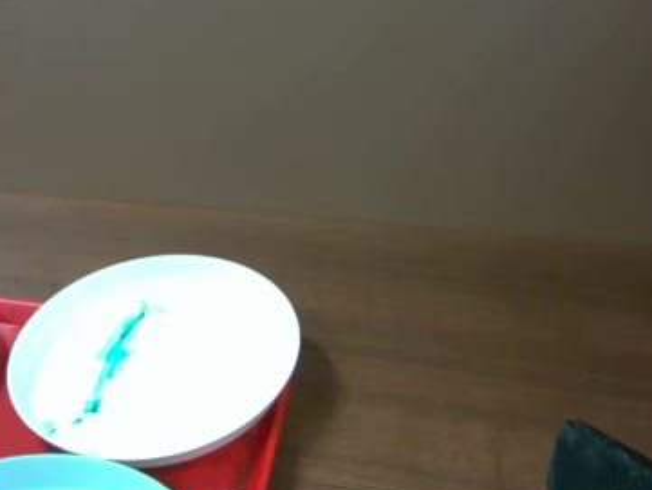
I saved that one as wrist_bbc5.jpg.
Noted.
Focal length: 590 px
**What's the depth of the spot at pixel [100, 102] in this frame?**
603 mm

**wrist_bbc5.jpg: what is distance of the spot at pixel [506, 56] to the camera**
549 mm

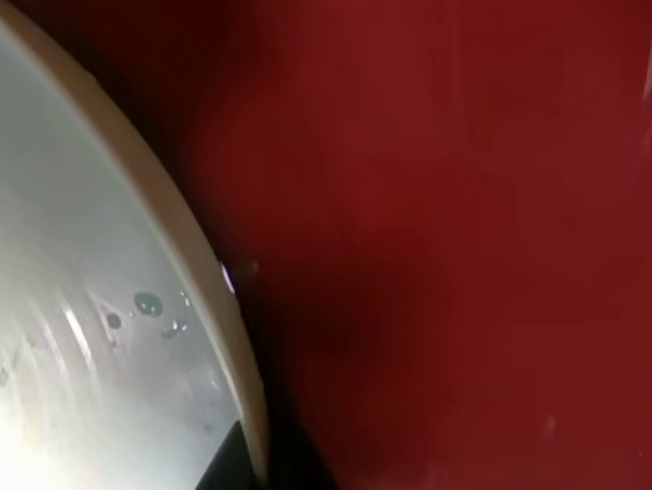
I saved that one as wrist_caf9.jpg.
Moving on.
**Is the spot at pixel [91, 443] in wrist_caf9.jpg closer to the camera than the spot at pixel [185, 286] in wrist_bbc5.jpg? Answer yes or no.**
yes

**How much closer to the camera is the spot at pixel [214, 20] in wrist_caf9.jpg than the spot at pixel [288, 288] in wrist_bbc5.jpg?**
423 mm

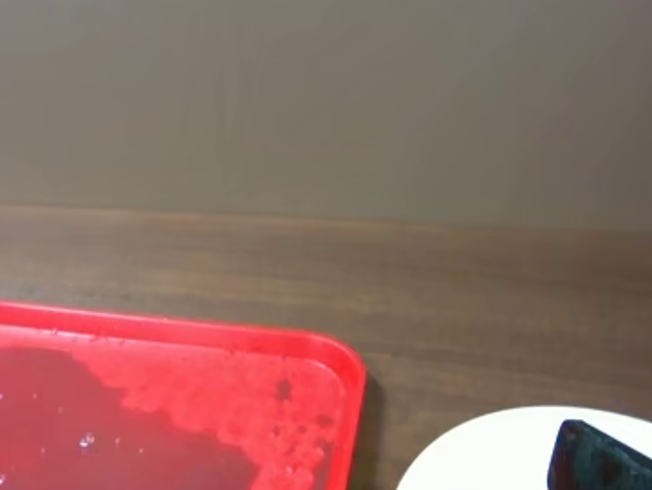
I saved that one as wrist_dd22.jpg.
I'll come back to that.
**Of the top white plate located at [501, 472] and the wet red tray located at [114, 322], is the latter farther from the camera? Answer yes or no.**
yes

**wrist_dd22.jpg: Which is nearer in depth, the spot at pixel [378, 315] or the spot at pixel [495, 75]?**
the spot at pixel [378, 315]

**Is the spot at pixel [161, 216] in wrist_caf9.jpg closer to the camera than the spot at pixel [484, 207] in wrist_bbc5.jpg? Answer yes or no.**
yes

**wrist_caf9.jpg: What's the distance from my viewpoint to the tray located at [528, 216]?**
78 mm

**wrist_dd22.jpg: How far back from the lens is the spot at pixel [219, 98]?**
606 mm

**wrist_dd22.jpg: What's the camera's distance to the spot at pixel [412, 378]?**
402 mm

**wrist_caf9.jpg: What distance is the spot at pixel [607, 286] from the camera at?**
78 mm

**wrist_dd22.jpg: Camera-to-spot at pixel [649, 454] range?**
307 mm

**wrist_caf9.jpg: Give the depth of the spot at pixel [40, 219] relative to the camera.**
92 mm

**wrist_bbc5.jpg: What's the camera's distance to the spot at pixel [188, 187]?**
637 mm

